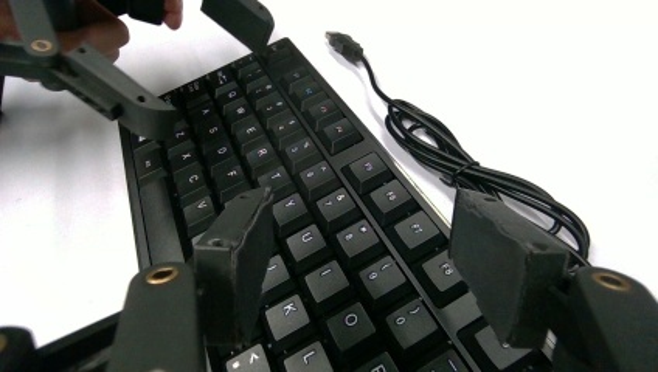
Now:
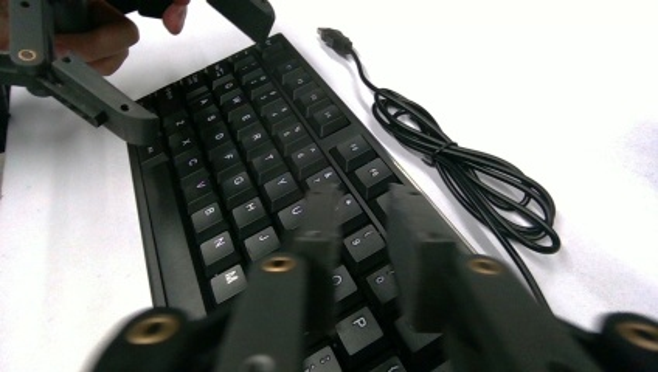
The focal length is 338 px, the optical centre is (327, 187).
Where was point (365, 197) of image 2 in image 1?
[382, 224]
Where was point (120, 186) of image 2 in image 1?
[115, 201]
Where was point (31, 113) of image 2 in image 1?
[22, 115]
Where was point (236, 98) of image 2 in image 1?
[240, 108]
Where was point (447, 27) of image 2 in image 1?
[463, 33]
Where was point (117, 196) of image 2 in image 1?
[112, 211]
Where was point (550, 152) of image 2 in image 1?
[579, 174]
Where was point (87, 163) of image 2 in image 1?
[81, 175]
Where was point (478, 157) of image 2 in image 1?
[503, 179]
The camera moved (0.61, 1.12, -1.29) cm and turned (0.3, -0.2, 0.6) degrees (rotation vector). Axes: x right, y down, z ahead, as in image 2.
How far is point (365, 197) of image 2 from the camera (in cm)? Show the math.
In image 1: (382, 224)
Lens distortion: small
With the camera's turn undone = (382, 224) rotated by (-0.3, 0.2, -0.6) degrees = (384, 225)
Disparity in y = 225 - 197 = 28 px
Pixels from centre = 225 - 187 = 38 px
Depth = (focal length * move down - pixels from centre * move ahead) / disparity = (338 * 1.12 - 38 * (-1.29)) / 28 = (378.56 - (-49.02)) / 28 = 427.58 / 28 = 15.3 cm
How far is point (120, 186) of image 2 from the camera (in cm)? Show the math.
In image 1: (115, 201)
Lens distortion: small
With the camera's turn undone = (115, 201) rotated by (-0.3, 0.2, -0.6) degrees = (117, 205)
Disparity in y = 205 - 186 = 19 px
Pixels from centre = 205 - 187 = 18 px
Depth = (focal length * move down - pixels from centre * move ahead) / disparity = (338 * 1.12 - 18 * (-1.29)) / 19 = (378.56 - (-23.22)) / 19 = 401.78 / 19 = 21.1 cm
